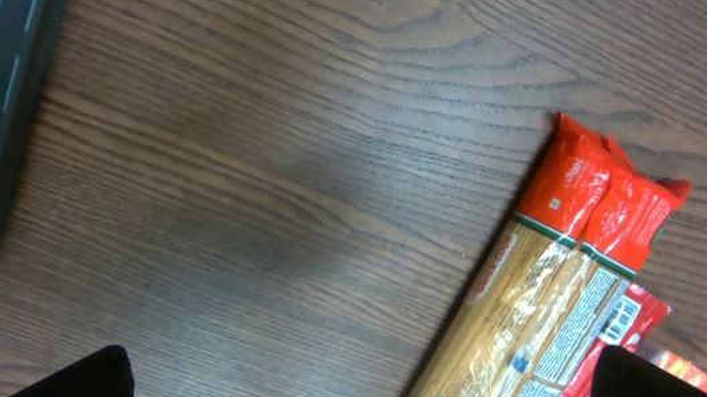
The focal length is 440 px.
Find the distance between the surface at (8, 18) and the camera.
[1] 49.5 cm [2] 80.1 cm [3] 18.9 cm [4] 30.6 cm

[3] 18.9 cm

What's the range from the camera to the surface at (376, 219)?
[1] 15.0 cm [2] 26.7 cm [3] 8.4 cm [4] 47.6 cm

[2] 26.7 cm

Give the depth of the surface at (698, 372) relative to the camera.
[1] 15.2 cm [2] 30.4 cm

[2] 30.4 cm

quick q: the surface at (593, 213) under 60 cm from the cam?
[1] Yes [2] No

[1] Yes

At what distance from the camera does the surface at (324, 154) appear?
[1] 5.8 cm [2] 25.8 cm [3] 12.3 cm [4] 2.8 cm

[2] 25.8 cm

